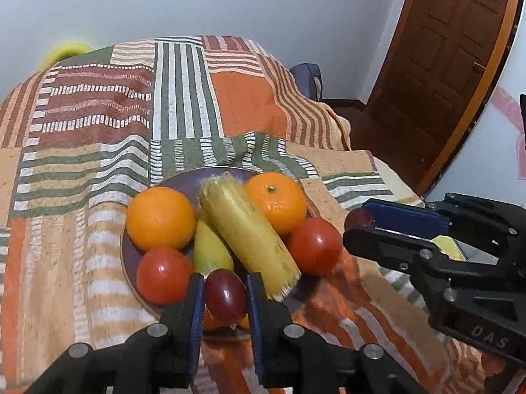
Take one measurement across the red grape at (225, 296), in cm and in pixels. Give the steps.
Actual size ≈ 2.7 cm
Endpoints: (225, 269), (227, 325)
Size in pixels = √((227 - 225)² + (325 - 269)²) = 56 px
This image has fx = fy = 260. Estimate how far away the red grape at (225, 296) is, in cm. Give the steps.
Depth = focal length · actual size / size in pixels = 260 · 2.7 / 56 = 12.5 cm
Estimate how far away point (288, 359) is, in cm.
6.9
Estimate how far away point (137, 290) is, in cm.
20.1
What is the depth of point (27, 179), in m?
0.26
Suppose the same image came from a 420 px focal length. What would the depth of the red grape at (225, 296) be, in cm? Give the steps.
Depth = focal length · actual size / size in pixels = 420 · 2.7 / 56 = 20.2 cm
